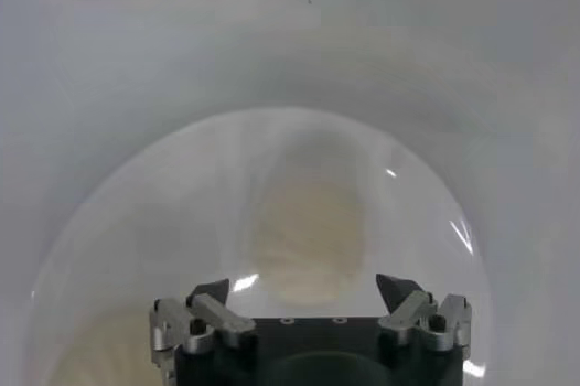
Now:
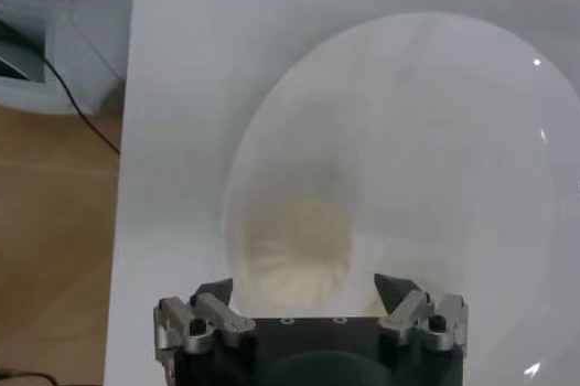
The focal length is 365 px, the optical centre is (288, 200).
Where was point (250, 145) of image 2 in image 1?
[74, 245]
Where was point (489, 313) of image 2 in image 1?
out of view
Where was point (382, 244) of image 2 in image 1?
hidden
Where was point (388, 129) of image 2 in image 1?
[248, 224]
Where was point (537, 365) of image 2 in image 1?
out of view
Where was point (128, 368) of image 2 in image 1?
out of view
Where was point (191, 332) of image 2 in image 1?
on the gripper
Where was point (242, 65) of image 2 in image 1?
[66, 150]
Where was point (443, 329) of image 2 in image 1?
on the gripper
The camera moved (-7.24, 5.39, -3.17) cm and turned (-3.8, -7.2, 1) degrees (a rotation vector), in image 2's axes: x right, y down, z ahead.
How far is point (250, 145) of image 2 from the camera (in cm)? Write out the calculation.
Match in image 1: (74, 245)
Lens distortion: small
Corrected for the turn = (74, 245) rotated by (3.8, 7.2, -1) degrees = (133, 222)
Shift in x = 133 - 250 = -117 px
Pixels from centre = 133 - 288 = -155 px
Depth = (focal length × move right - pixels from centre × move ahead) / shift = (365 × (-7.24) - (-155) × (-3.17)) / (-117) = (-2642.6 - 491.35) / (-117) = -3133.95 / (-117) = 26.8 cm
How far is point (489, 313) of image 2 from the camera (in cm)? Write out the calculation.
Match in image 1: out of view, so can't triangulate
Depth ≈ 30.7 cm
